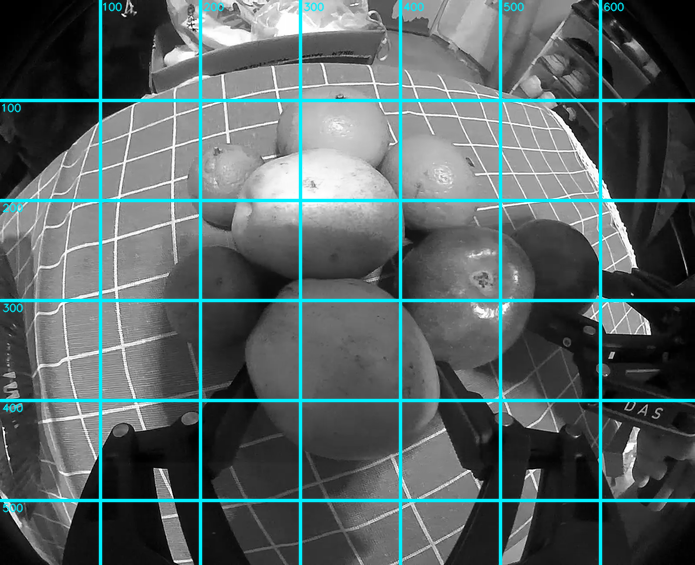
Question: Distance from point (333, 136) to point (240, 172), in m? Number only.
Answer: 0.048

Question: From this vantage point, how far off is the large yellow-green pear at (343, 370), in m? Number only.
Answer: 0.072

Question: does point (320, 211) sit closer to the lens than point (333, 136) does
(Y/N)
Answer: Y.

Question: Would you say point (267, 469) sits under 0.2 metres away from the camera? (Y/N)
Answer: Y.

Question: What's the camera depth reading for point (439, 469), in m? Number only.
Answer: 0.120

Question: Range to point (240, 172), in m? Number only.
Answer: 0.108

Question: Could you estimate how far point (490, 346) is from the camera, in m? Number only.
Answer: 0.099

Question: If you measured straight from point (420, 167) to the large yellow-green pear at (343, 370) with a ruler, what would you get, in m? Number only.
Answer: 0.101

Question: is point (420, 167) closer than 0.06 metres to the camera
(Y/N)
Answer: N.

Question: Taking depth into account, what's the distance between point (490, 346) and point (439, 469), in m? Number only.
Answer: 0.081

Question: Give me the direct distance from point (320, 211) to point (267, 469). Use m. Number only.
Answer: 0.122

